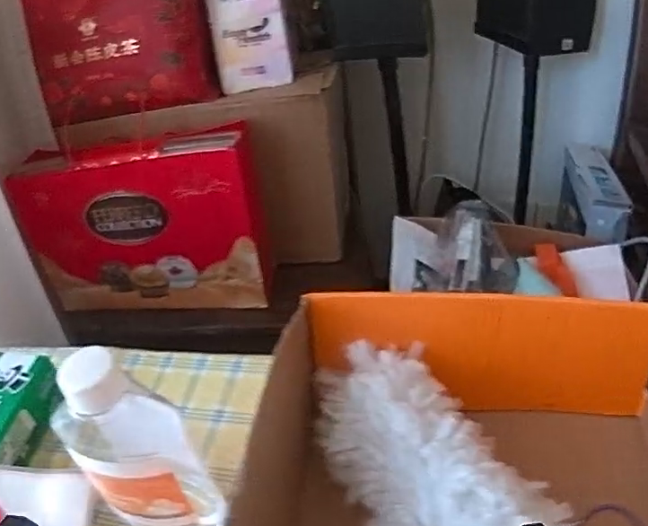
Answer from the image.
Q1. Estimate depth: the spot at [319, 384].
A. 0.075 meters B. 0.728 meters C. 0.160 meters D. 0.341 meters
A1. D

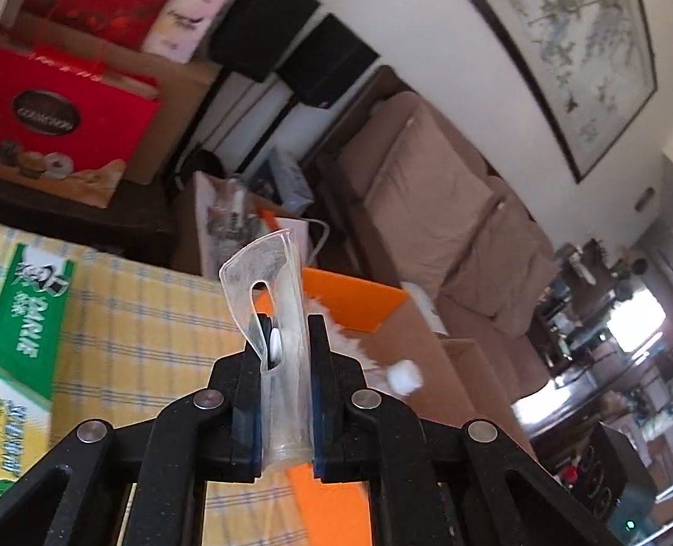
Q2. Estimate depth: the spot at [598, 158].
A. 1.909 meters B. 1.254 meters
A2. A

